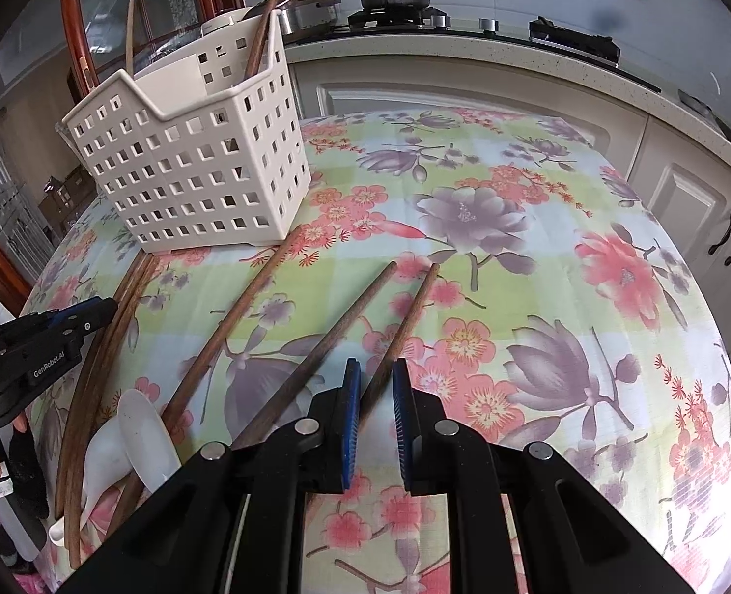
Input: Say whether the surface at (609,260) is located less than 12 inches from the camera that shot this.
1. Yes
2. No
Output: 1. Yes
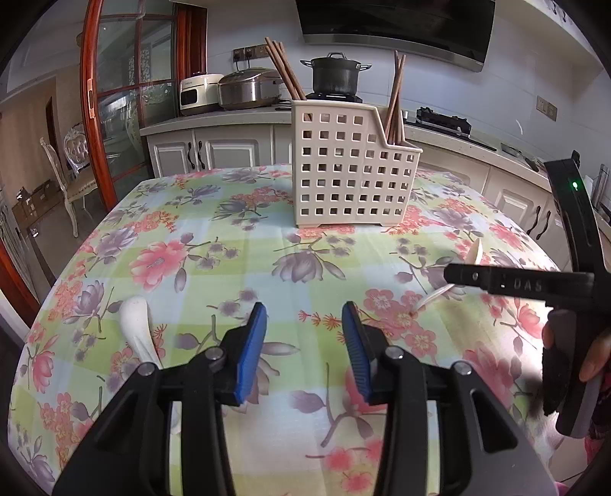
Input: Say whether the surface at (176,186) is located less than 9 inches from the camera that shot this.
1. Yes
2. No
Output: 2. No
